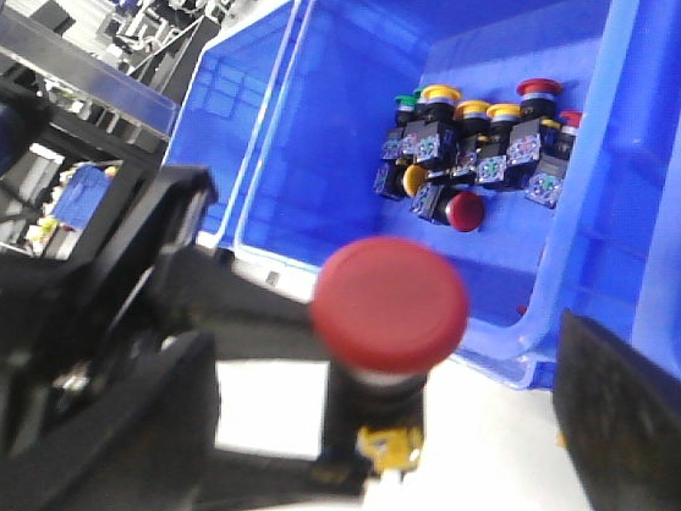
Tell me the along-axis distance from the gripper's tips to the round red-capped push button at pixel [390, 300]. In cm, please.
2.7 centimeters

